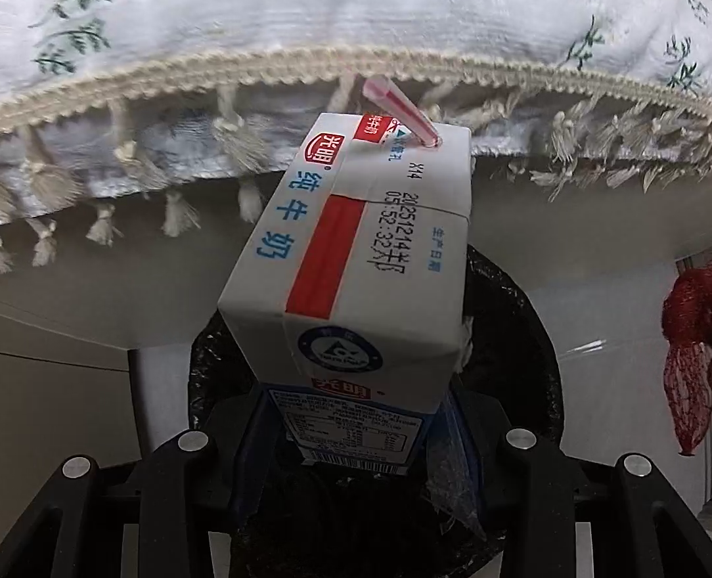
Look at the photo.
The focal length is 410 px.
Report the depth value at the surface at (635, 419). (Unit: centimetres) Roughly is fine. about 98 cm
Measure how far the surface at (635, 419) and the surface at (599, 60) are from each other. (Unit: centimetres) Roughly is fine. about 127 cm
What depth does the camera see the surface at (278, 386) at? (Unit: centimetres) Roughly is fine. about 9 cm
